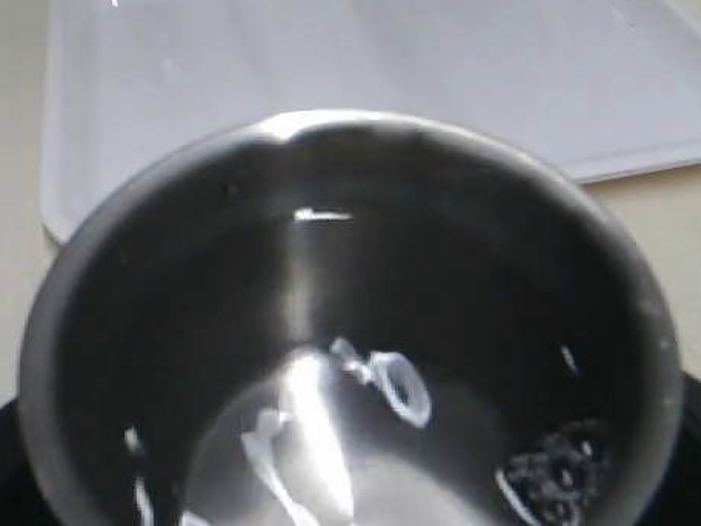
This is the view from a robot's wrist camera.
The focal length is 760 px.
[request] I want to know how far the point at (248, 259) is from the camera. Tell me briefly.
[reply] 11.6 centimetres or so.
[request] Estimate how far from the lens the point at (435, 239) is. Tell me briefly.
[reply] About 11.6 centimetres.
[request] Nearer to camera: the point at (2, 219), or the point at (520, 109)? Answer in a sentence.
[reply] It looks like the point at (2, 219) is nearer.
[request] Where along the depth axis is the point at (646, 456), counting from the camera? Tell me briefly.
[reply] About 7.9 centimetres.
[request] In this image, is the point at (631, 405) over 15 centimetres away from the camera? Return a boolean.
[reply] False
[request] Can you tell how far the point at (506, 280) is from the camera? Tell me briefly.
[reply] 11.3 centimetres, roughly.
[request] Next, the distance between the point at (2, 219) and the point at (631, 405). Tell me briefly.
[reply] Close to 22.0 centimetres.
